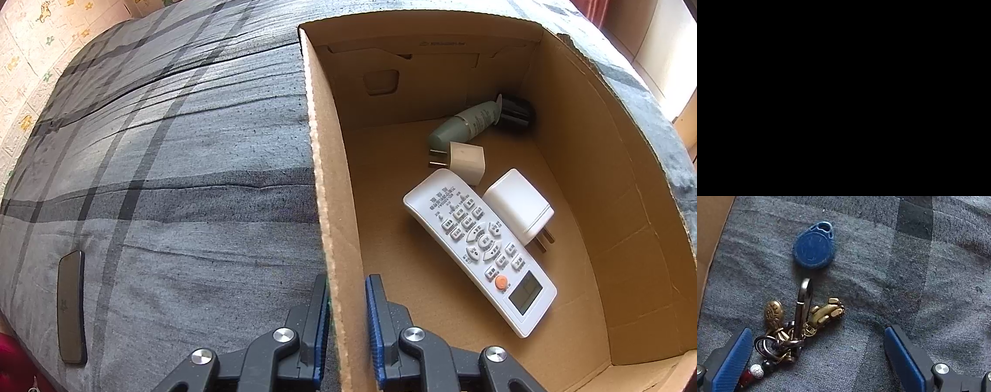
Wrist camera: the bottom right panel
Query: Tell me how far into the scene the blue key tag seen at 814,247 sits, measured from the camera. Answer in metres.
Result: Around 0.123 metres.
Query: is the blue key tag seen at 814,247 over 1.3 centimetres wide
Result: Yes.
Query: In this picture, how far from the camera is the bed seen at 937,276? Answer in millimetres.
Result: Around 113 millimetres.
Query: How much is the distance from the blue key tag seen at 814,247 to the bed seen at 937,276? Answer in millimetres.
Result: Around 81 millimetres.
